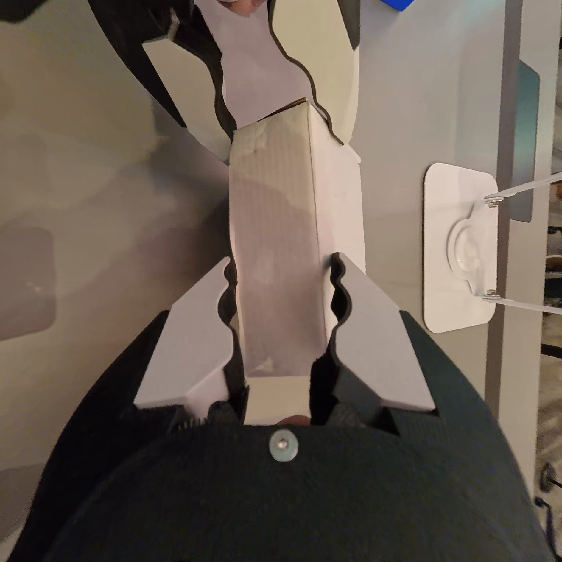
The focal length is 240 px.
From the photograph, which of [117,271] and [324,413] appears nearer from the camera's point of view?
[117,271]

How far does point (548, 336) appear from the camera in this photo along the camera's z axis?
200.3 cm

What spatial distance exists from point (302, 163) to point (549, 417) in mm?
3288

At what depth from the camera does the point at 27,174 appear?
0.513ft

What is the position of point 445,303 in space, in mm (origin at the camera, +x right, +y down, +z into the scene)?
(228, 31, 331)

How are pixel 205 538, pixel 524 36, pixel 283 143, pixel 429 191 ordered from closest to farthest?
pixel 205 538
pixel 283 143
pixel 429 191
pixel 524 36

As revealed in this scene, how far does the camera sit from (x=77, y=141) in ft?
0.543

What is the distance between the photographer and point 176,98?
128 mm

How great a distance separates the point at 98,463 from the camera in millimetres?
50

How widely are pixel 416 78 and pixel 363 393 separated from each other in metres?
0.391

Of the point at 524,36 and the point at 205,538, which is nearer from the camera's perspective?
the point at 205,538

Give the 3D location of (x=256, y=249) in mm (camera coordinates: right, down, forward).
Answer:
(-14, -19, 138)

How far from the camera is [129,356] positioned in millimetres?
73

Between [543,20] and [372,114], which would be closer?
[372,114]

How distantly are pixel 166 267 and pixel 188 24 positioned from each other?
5.66 inches

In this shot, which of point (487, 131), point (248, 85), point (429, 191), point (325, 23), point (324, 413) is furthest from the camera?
point (487, 131)

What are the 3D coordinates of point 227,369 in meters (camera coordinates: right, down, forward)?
(-0.016, 0.026, 0.071)

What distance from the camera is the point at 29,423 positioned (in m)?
0.162

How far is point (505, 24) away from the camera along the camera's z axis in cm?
36.5

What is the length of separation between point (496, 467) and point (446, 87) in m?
0.436

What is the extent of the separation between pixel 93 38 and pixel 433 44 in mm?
376

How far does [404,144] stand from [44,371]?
0.406 metres

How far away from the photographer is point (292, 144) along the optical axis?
13.0 centimetres
